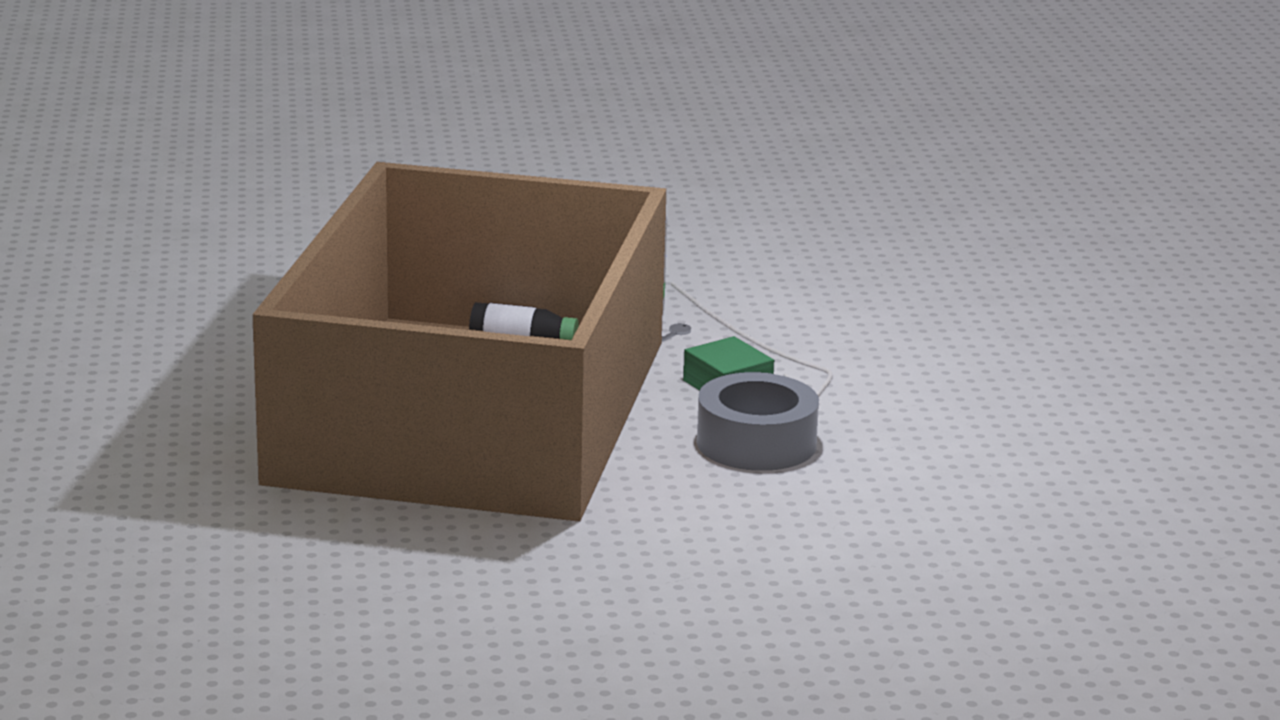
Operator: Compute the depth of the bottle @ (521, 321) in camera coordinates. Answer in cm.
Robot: 275
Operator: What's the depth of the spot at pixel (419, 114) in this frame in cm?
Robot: 342
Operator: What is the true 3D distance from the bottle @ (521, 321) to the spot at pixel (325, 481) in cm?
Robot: 35
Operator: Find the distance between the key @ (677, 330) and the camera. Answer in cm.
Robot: 283
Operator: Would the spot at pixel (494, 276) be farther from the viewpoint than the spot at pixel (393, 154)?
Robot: No.
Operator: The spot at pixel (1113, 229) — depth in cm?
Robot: 313
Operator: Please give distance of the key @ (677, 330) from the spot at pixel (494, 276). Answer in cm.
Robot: 20
